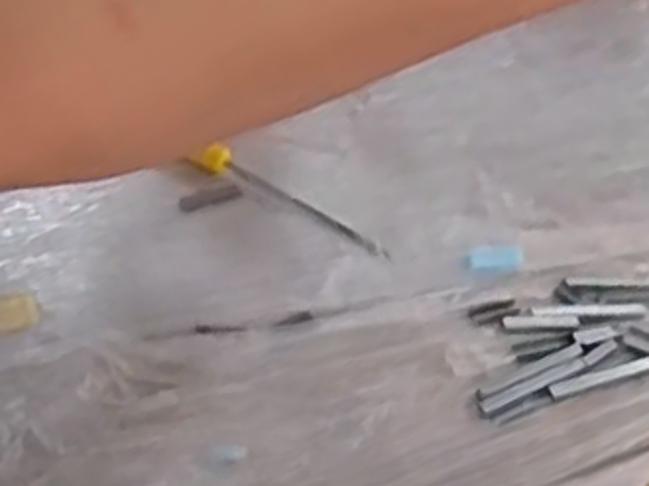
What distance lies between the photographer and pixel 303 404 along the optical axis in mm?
950

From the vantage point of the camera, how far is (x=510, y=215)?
107.6cm

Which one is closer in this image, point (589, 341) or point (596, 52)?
point (589, 341)

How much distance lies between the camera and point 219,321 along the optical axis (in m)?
0.99

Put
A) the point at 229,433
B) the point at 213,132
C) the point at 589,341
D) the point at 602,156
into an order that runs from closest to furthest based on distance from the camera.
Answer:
the point at 213,132, the point at 229,433, the point at 589,341, the point at 602,156

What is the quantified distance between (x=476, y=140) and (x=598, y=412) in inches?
12.34

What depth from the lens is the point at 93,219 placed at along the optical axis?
1.06m

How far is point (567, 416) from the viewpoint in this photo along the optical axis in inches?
38.58

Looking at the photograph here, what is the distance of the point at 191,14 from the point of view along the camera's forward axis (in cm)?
27.6

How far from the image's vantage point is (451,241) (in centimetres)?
105.4

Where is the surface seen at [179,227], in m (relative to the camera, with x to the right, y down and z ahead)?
(-0.134, -0.015, 1.047)

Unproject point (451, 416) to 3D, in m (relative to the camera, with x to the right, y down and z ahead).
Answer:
(0.104, 0.143, 0.957)

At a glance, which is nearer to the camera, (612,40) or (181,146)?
(181,146)

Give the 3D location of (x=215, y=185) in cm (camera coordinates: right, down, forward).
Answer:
(-10.3, -5.4, 107.3)

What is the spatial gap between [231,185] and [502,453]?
1.148ft

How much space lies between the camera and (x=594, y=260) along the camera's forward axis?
105.4 centimetres

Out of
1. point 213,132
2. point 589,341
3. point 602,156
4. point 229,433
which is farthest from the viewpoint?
point 602,156

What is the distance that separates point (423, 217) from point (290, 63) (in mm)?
791

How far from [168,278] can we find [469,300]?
0.27m

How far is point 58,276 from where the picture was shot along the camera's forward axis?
3.377ft

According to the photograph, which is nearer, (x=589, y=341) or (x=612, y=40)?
(x=589, y=341)

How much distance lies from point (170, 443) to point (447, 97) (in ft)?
1.70

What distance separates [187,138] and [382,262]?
72.8cm
